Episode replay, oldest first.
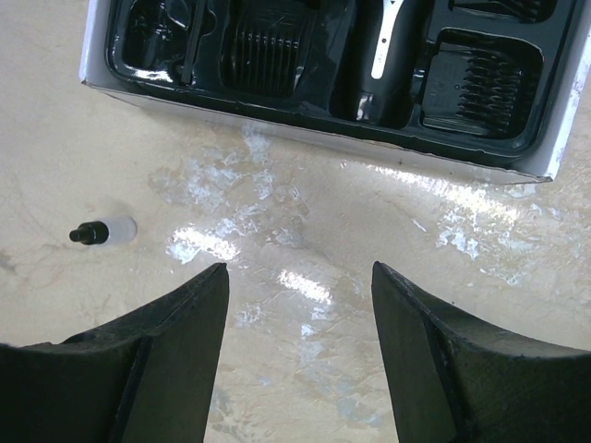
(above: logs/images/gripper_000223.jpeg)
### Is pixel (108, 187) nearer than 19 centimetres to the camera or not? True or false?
false

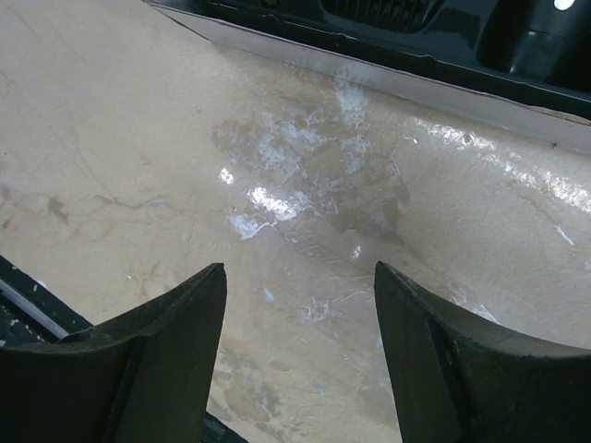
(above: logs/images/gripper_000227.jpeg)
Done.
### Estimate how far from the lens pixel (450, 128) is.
18.8 centimetres

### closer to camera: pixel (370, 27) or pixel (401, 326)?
pixel (401, 326)

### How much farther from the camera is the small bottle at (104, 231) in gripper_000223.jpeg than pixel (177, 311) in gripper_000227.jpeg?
15.7 centimetres

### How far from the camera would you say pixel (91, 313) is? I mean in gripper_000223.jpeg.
29.6 centimetres

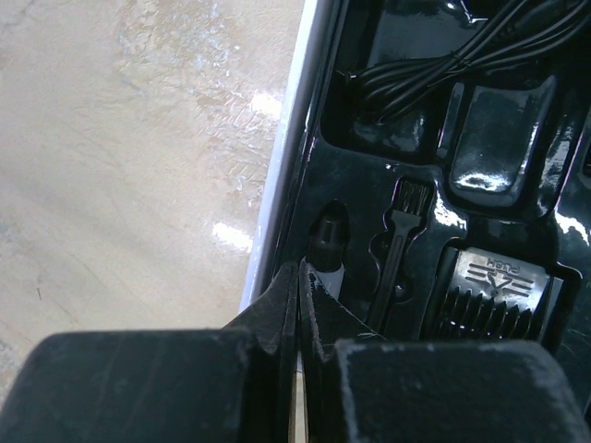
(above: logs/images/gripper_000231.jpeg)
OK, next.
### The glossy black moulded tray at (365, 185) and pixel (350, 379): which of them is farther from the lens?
the glossy black moulded tray at (365, 185)

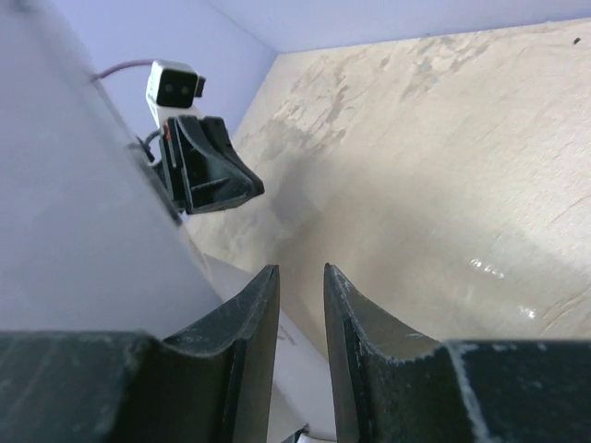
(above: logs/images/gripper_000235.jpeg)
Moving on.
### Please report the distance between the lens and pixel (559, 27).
20.1 centimetres

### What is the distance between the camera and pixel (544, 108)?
18.9 centimetres

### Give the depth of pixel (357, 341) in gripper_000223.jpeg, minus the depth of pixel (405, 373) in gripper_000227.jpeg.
16.5 centimetres

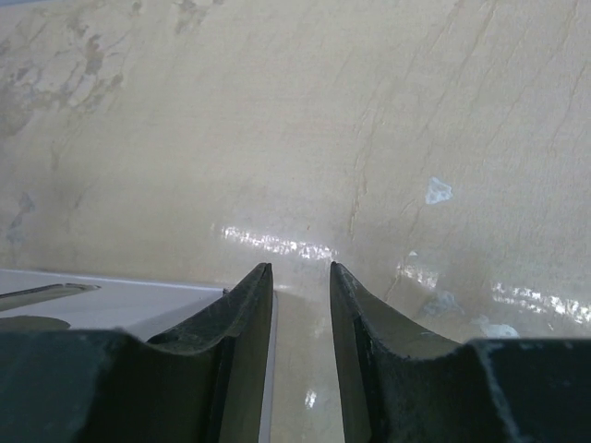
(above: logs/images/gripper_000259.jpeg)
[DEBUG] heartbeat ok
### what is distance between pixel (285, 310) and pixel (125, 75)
28.4 centimetres

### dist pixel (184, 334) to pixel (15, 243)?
42.2 centimetres

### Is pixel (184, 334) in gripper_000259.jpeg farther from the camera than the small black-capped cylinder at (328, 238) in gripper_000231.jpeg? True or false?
false

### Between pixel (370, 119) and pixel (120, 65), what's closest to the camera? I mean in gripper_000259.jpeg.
pixel (370, 119)

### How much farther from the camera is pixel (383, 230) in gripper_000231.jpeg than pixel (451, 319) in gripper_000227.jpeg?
7.1 centimetres

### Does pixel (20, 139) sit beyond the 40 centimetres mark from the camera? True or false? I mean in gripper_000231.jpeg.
false

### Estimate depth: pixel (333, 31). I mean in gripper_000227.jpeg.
14.7 centimetres

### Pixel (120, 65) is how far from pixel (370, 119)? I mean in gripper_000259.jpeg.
27.2 centimetres

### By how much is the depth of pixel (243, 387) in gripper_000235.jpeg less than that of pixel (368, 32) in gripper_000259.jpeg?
19.3 centimetres

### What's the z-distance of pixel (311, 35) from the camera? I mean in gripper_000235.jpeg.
50.6 centimetres

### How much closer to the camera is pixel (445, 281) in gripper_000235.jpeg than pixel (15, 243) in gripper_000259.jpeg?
18.9 centimetres

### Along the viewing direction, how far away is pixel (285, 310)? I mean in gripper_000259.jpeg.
25.6 centimetres

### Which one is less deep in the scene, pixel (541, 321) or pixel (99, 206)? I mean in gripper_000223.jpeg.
pixel (541, 321)

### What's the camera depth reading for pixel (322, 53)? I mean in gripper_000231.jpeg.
15.5 centimetres

